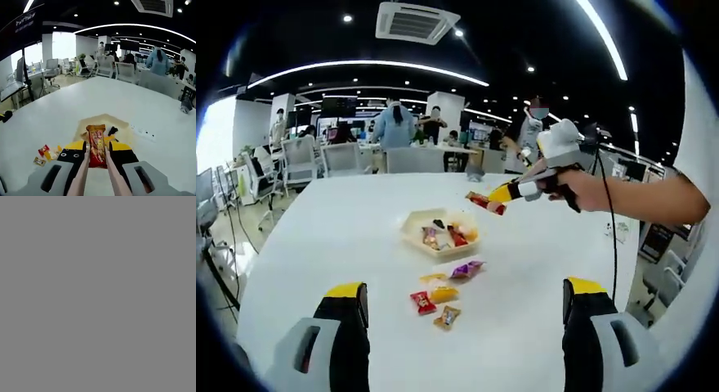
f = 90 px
- hey which is further back, the container located at (123, 122) or the packet located at (96, 147)
= container
- What's the z-distance of the socket plate located at (142, 131) from the camera? Report lengths in centimetres. Just the number.
= 31.2
- Say which is nearer to the lens: the point at (82, 137) or the point at (116, 58).
= point at (82, 137)
- Of the point at (128, 115) and the point at (110, 35), is the latter farther from the camera? Return a boolean.
= true
- Which is farther from the spot the photo was taken from, the point at (156, 53) or the point at (52, 93)?
= point at (156, 53)
